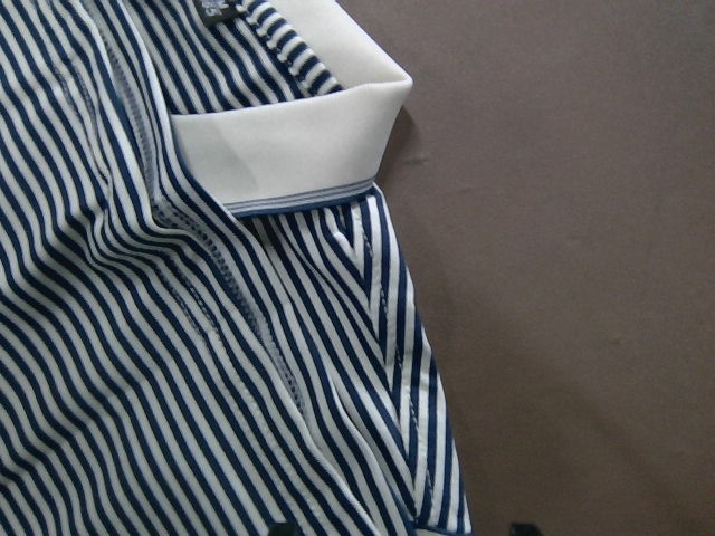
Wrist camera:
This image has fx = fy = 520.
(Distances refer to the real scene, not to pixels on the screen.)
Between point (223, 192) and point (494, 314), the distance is 4 in.
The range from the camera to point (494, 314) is 7 in.
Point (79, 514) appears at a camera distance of 7 in.
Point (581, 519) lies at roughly 7 in from the camera.
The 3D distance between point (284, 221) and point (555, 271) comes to 4 in.
